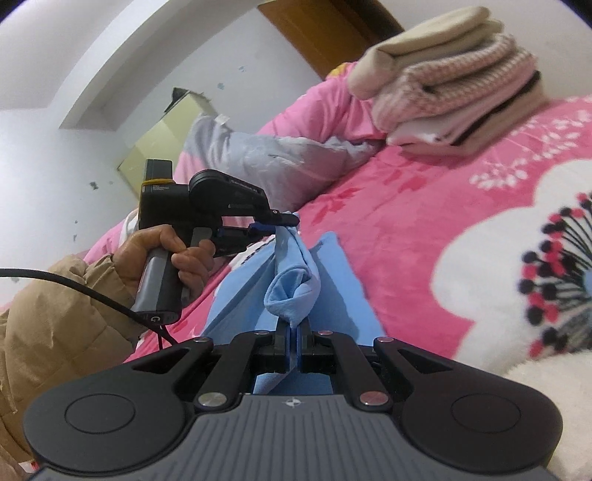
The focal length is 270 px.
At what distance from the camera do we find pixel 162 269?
0.691 feet

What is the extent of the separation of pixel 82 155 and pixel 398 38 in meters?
2.66

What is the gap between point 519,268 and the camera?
0.12 metres

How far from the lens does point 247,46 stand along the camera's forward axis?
2.10m

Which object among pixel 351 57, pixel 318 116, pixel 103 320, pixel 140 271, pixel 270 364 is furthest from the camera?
pixel 351 57

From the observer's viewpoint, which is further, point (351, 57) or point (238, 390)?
point (351, 57)

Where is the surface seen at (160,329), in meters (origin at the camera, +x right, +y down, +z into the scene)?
(-0.108, 0.063, 0.200)

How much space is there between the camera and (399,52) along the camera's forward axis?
25.3cm

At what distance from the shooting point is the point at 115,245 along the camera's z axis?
0.67 m

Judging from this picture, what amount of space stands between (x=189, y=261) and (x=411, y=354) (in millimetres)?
194

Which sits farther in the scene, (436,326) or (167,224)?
(167,224)

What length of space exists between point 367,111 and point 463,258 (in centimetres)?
63.1

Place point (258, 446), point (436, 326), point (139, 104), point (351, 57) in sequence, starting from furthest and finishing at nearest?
point (139, 104)
point (351, 57)
point (436, 326)
point (258, 446)

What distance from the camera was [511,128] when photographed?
249 mm

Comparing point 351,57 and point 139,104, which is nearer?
point 351,57

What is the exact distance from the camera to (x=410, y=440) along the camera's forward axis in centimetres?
4.1

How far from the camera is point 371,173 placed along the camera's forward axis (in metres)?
0.56

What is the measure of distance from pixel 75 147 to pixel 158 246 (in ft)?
8.58

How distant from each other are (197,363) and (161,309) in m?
0.14

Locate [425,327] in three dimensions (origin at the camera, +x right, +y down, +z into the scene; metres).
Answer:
(0.076, 0.043, 0.142)

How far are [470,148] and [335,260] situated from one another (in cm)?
23.3

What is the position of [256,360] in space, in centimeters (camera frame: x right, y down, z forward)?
(-1.3, 3.6, 8.8)

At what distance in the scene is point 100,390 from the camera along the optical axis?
1.91 inches
